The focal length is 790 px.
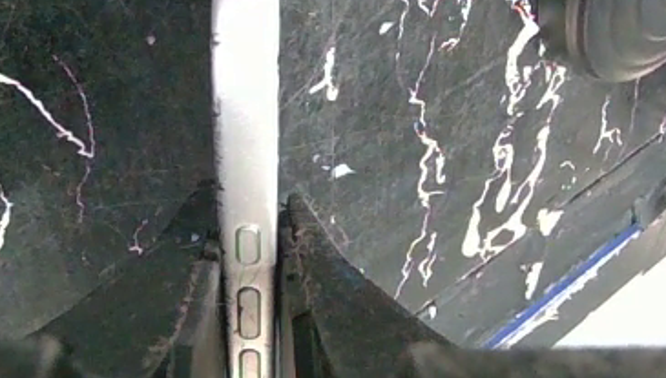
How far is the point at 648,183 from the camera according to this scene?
411 mm

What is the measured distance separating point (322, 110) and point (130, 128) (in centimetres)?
5.5

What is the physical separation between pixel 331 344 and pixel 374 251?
0.181m

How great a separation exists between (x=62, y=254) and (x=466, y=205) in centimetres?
15.7

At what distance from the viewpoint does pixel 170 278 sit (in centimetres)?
9.6

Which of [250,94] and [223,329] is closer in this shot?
[250,94]

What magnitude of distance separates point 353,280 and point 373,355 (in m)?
0.023

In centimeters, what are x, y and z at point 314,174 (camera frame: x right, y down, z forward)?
(-0.5, -0.4, 21.1)

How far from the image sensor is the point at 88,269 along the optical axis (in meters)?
0.173

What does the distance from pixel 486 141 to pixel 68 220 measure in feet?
0.490

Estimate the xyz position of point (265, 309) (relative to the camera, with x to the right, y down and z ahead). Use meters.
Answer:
(-0.010, 0.017, 0.113)

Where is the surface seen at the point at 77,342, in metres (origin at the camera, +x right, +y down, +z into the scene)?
(-0.025, 0.015, 0.076)

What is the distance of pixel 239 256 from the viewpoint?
0.348 feet

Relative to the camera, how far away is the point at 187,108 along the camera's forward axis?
166 mm

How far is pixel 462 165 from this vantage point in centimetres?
26.3

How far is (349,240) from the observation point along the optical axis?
0.243 metres

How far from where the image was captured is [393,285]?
280 millimetres

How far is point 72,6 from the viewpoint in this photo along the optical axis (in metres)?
0.132

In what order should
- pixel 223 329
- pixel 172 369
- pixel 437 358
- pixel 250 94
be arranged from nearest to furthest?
pixel 437 358, pixel 172 369, pixel 250 94, pixel 223 329

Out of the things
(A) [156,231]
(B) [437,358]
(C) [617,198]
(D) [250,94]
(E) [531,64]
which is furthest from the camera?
(C) [617,198]

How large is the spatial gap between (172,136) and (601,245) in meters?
0.304

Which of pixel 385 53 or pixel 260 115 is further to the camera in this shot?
pixel 385 53

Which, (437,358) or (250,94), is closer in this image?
(437,358)
